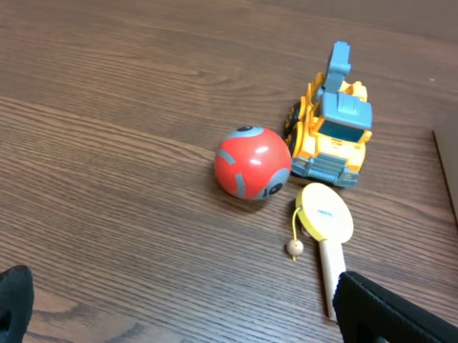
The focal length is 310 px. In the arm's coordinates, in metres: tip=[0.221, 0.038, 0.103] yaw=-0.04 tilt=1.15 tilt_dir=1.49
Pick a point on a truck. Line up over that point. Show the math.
Truck: at (333, 120)
Going straight down, the gripper lands: below the image
Error right in the image ≈ 0.118 m
Error up in the image ≈ 0.149 m
Image right, in the arm's axes = (cos(yaw), sin(yaw)) = (cos(-0.04), sin(-0.04)) = (0.999, -0.040)
Image up, in the arm's axes = (-sin(yaw), cos(yaw)) = (0.040, 0.999)
Move = error right × image right + error up × image up = 0.118 × (0.999, -0.040) + 0.149 × (0.040, 0.999) = (0.124, 0.144) m
Target = tip + move = (0.221, 0.038) + (0.124, 0.144) = (0.345, 0.182) m
Length of the move = √(0.124² + 0.144²) = 0.190 m
Lined up already (within 0.02 m)? 0.190 ≥ 0.02, so no
